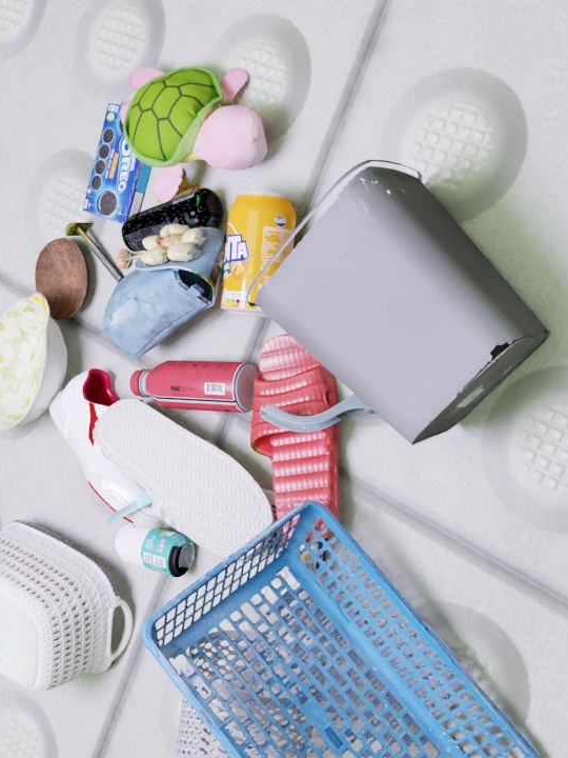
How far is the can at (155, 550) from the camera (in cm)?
124.7
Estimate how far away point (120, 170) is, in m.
1.282
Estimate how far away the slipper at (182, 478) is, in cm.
117.3
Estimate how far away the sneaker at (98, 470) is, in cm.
126.2
